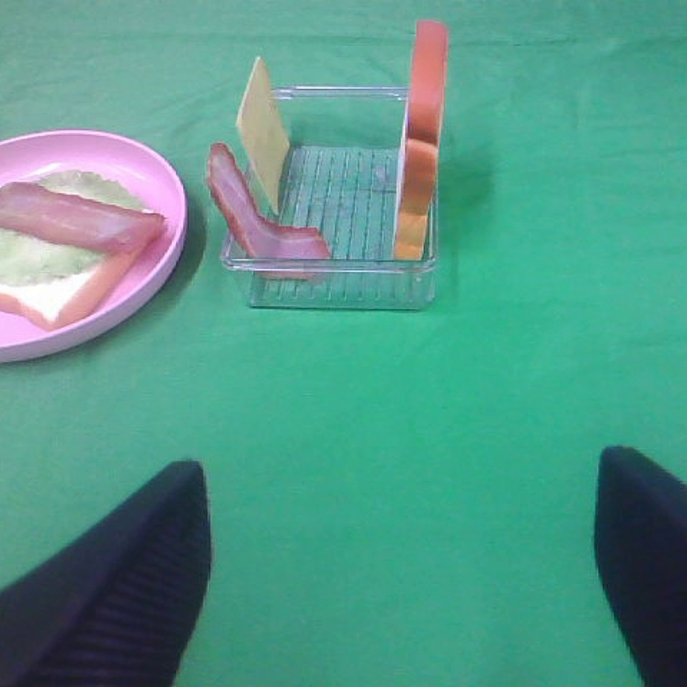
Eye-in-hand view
Is the bacon near <57, 218> less than 30 inches from where the fingers end?
Answer:
Yes.
